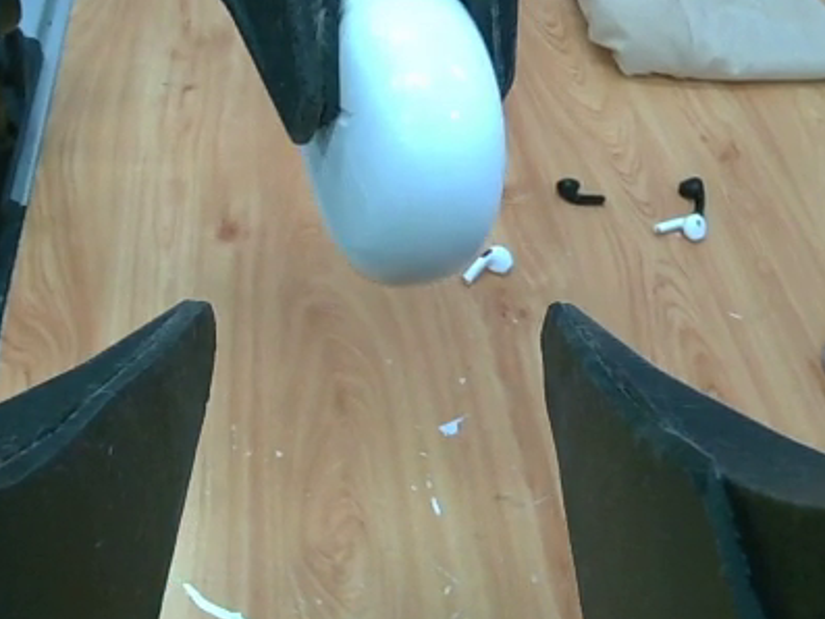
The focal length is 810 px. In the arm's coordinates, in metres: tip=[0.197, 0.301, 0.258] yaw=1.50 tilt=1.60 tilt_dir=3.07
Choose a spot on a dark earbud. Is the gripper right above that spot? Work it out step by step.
Dark earbud: pixel (568, 185)
Going straight down, the gripper lands at: (376, 323)
Gap right in the image: about 0.145 m
Gap up in the image: about 0.280 m
Image right, in the arm's axes = (cos(yaw), sin(yaw)) = (cos(1.50), sin(1.50)) = (0.071, 0.997)
Image up, in the arm's axes = (-sin(yaw), cos(yaw)) = (-0.997, 0.071)
Move = gap right * image right + gap up * image up = 0.145 * (0.071, 0.997) + 0.280 * (-0.997, 0.071) = (-0.269, 0.164) m
Target = tip + move = (0.197, 0.301) + (-0.269, 0.164) = (-0.072, 0.465) m
Distance to move = sqrt((-0.269)^2 + 0.164^2) = 0.315 m
Lined up (within 0.02 m)? 0.315 >= 0.02, so no
